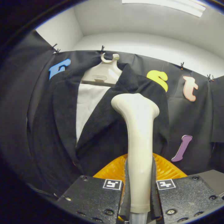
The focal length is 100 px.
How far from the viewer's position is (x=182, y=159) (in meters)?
0.654

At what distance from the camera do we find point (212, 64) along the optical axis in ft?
2.261

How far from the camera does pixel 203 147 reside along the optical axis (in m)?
0.582

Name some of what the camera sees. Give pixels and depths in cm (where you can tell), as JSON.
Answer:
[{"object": "dark suit jacket", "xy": [108, 136], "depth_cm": 21.4}, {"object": "cream garment steamer", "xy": [138, 140], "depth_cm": 11.0}, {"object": "white shirt", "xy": [89, 105], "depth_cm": 23.0}, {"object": "cream hanger", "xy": [103, 73]}]

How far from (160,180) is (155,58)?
1.087 meters

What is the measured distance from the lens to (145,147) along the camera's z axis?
10.4cm

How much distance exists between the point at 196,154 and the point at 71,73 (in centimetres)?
111.8

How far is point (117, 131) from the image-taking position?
0.216 m

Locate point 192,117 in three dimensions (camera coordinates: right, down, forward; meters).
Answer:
(0.698, 0.052, 0.671)

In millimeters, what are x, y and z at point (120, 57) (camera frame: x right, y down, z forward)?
(43, -606, 834)

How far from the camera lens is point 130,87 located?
0.787ft

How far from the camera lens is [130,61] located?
81.5 cm

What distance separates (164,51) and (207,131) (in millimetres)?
1199

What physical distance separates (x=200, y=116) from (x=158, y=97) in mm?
809

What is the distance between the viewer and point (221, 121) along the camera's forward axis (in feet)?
1.541

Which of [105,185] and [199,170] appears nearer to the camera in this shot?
[105,185]

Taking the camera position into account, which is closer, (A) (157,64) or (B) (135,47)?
(A) (157,64)

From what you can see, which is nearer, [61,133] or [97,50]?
[61,133]
